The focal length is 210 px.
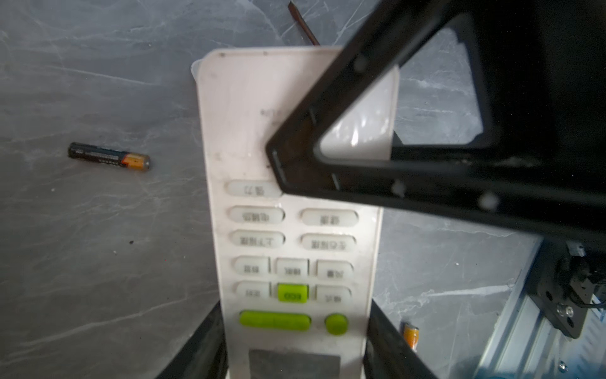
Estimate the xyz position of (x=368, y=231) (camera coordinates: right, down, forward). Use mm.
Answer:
(23, 13, 66)

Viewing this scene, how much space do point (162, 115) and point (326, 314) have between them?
165mm

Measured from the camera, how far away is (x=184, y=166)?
0.15m

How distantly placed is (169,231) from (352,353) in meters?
0.13

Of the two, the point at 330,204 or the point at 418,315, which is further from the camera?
the point at 418,315

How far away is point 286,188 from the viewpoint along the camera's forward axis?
0.197 feet

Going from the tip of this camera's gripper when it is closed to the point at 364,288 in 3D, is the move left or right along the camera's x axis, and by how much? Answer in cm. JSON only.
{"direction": "right", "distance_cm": 2.4}

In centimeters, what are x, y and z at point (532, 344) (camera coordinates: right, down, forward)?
(23.7, 14.7, 21.1)

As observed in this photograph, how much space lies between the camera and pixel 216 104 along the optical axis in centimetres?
6.0

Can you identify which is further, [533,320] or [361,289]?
[533,320]

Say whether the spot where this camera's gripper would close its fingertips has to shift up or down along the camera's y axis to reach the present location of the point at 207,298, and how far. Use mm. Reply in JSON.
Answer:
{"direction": "down", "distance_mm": 21}

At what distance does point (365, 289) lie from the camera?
71 mm

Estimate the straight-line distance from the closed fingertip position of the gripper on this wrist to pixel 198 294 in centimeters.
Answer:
8.3

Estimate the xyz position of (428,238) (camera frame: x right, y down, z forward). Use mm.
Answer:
(126, 46, 200)

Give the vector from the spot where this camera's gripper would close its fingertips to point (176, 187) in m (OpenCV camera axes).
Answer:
(-0.084, -0.050, 0.057)

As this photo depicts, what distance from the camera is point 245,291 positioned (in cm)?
7.3

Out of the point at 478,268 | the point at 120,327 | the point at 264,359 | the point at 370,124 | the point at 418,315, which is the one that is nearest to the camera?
the point at 370,124

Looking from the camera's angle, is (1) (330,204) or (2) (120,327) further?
(2) (120,327)

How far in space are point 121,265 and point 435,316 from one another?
0.813 feet

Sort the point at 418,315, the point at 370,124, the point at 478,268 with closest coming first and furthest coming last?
the point at 370,124 → the point at 418,315 → the point at 478,268

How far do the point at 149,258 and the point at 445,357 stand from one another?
0.815 feet

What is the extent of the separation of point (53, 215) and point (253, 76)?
16.2cm

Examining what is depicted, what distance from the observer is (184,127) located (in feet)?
0.53

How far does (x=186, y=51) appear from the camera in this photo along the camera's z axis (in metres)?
0.17

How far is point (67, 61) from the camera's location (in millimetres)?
148

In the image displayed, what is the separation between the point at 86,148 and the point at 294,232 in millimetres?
151

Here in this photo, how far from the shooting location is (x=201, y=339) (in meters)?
0.07
